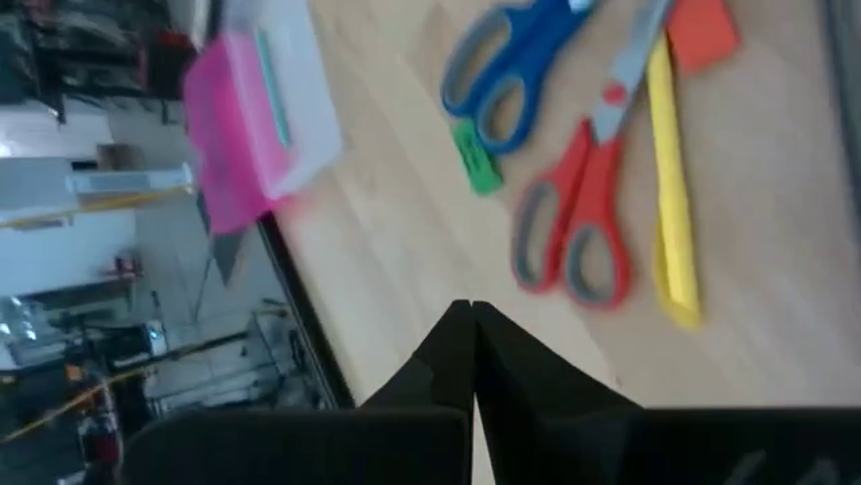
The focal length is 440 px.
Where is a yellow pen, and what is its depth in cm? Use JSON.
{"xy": [674, 262], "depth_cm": 19.1}
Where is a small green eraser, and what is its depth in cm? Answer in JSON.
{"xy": [486, 179], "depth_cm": 27.1}
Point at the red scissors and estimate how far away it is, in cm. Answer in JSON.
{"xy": [575, 186], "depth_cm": 22.2}
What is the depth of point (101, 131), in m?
4.190
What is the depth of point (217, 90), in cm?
54.9
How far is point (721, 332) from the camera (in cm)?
19.0
